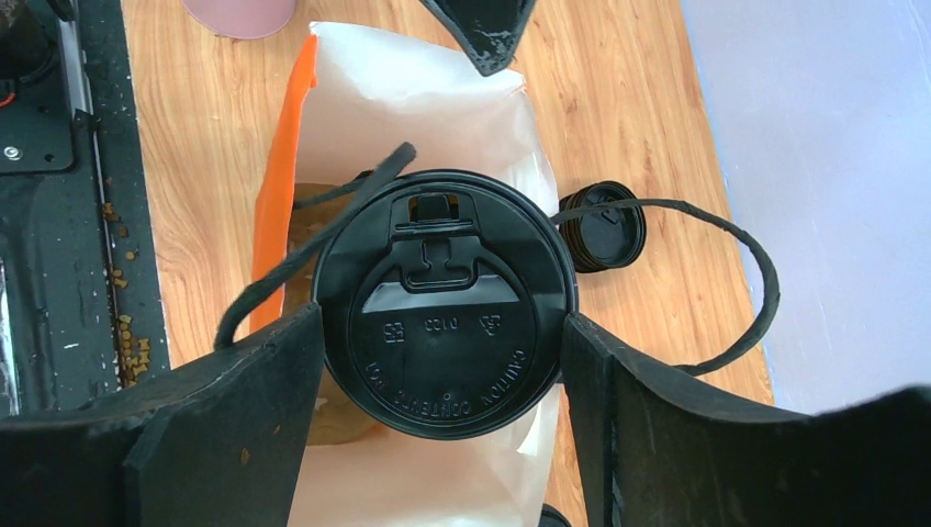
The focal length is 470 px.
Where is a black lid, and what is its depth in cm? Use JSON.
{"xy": [444, 277], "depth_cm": 14.4}
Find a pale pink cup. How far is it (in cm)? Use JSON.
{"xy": [234, 21], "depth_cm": 42.7}
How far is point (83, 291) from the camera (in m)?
0.369
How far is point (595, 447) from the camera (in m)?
0.108
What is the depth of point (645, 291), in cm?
59.0
